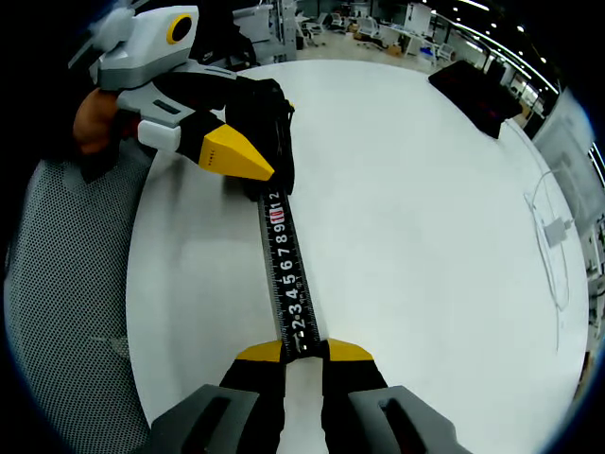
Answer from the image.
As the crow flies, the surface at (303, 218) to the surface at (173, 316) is 0.136 m.
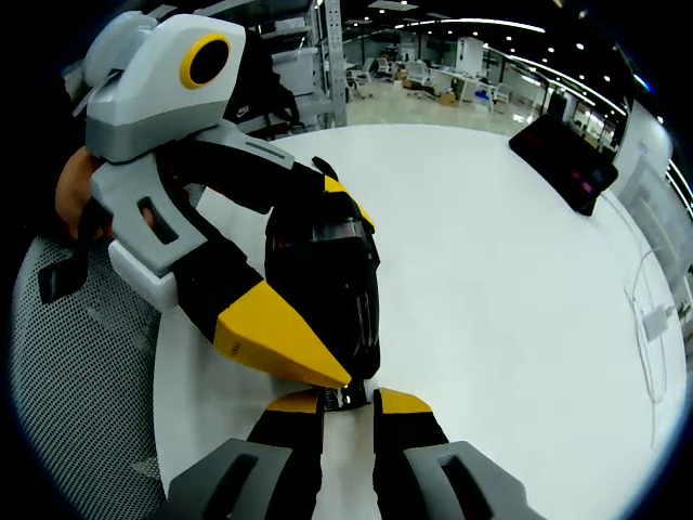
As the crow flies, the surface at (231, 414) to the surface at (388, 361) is 0.113 m.
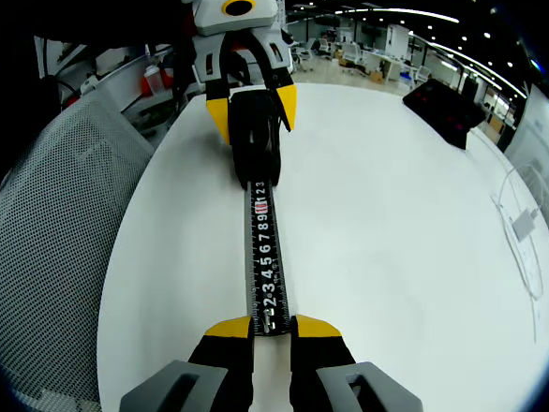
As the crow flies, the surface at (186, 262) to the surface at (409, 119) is 0.468 m.
